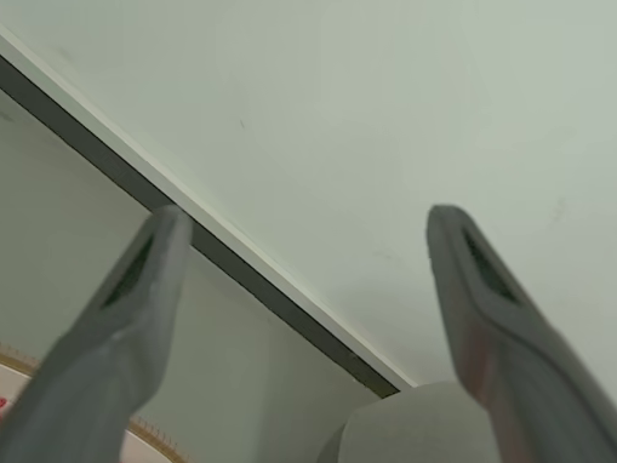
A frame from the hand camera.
<question>I want to know how far point (x=582, y=266) is from point (x=500, y=4). (in cm) Roughly is fine.</question>
<answer>42 cm</answer>
<question>Given point (x=452, y=32) and point (x=187, y=173), return the one farther from the camera.</question>
<answer>Point (x=187, y=173)</answer>
<question>Which is the more distant of point (x=582, y=266) and point (x=500, y=4)?</question>
<answer>Point (x=582, y=266)</answer>
<question>What's the depth of point (x=194, y=12) in this frame (cm)? Roughly is fine.</question>
<answer>63 cm</answer>
<question>camera distance: point (x=483, y=459) less than point (x=580, y=262)? Return a boolean.</question>
<answer>True</answer>
<question>What's the length of the vector from point (x=483, y=459) to point (x=452, y=32) (cm)? Roughly is fine.</question>
<answer>45 cm</answer>
